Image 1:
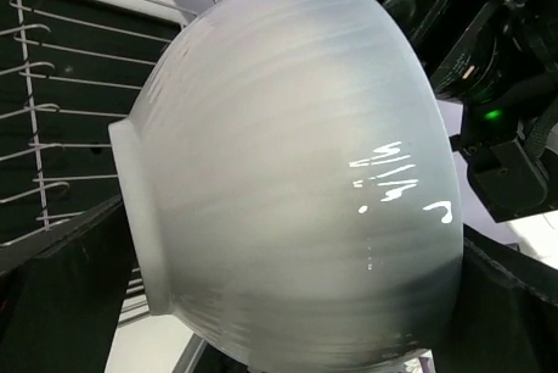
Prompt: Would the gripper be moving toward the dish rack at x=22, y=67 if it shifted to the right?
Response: nope

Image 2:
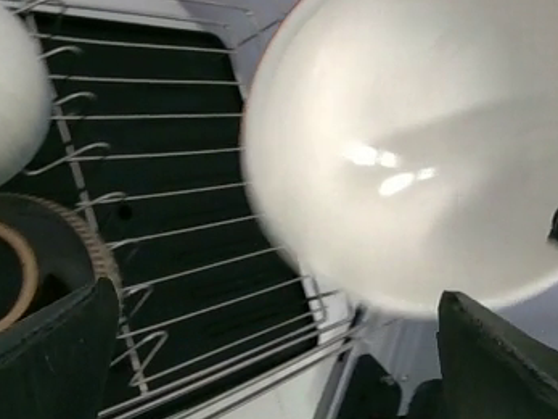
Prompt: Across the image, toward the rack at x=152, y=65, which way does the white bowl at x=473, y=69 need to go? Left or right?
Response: left

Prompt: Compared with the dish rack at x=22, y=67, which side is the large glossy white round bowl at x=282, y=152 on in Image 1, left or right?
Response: right

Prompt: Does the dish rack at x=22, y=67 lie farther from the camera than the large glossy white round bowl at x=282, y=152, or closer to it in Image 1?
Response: farther

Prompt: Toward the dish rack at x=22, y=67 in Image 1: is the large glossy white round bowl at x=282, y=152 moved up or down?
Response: up

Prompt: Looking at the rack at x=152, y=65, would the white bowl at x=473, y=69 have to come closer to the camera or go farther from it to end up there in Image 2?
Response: farther

